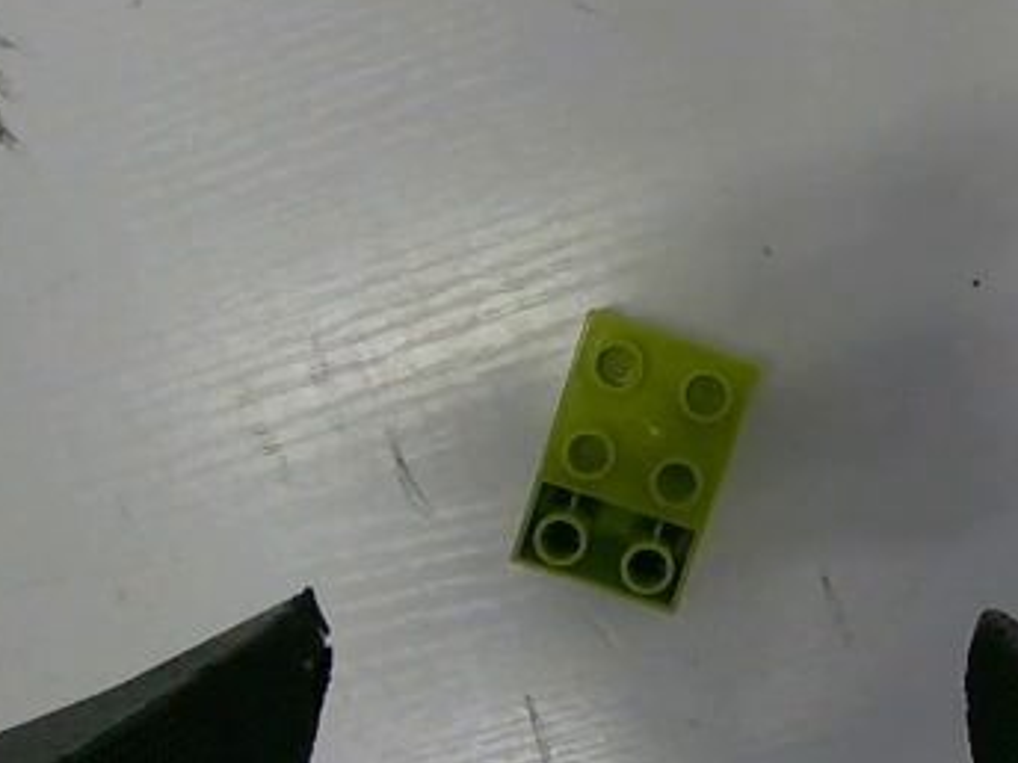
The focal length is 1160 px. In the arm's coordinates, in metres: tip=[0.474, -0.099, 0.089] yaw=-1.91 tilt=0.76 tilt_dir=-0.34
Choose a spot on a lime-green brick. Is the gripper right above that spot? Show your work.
Lime-green brick: at (637, 462)
Spot straight below the gripper: (654, 549)
Offset right in the image ~ -0.003 m
Offset up in the image ~ 0.016 m
Image right, in the arm's axes = (cos(yaw), sin(yaw)) = (cos(-1.91), sin(-1.91)) = (-0.333, -0.943)
Image up, in the arm's axes = (-sin(yaw), cos(yaw)) = (0.943, -0.333)
Move = offset right * image right + offset up * image up = -0.003 * (-0.333, -0.943) + 0.016 * (0.943, -0.333) = (0.016, -0.002) m
New position = tip + move = (0.474, -0.099) + (0.016, -0.002) = (0.490, -0.101) m
Distance to move = sqrt(0.016**2 + (-0.002)**2) = 0.016 m
Lined up (within 0.02 m)? 0.016 < 0.02, so yes
